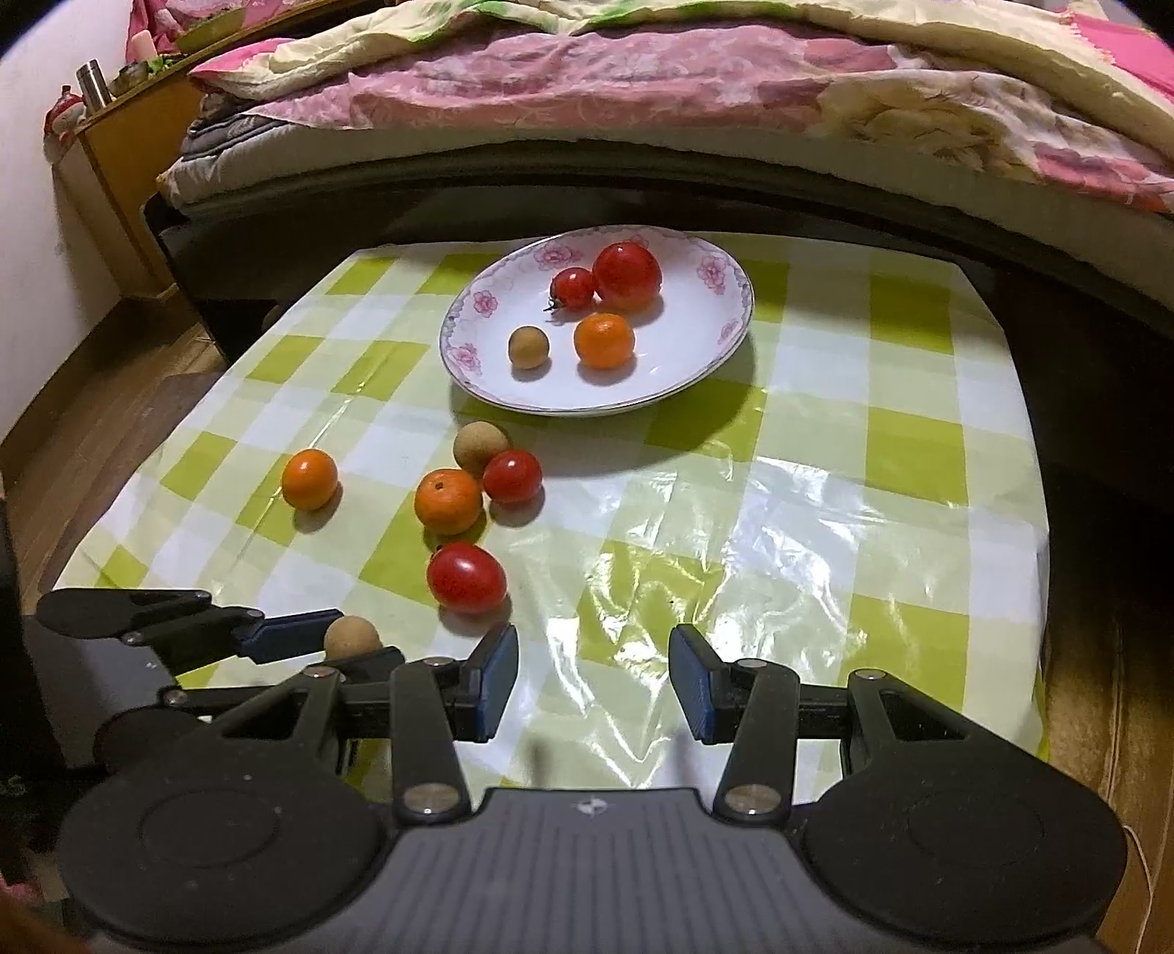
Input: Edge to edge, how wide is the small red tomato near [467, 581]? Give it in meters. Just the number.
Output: 0.036
